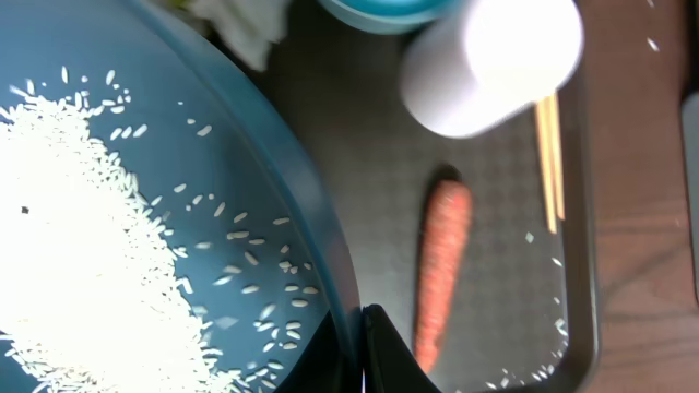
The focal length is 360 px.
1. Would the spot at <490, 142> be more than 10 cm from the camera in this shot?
yes
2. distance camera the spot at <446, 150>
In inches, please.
9.4
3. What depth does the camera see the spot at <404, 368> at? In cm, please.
6.1
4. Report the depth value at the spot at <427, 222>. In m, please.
0.228
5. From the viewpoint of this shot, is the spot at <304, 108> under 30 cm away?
yes
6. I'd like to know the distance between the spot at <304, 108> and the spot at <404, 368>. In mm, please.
195
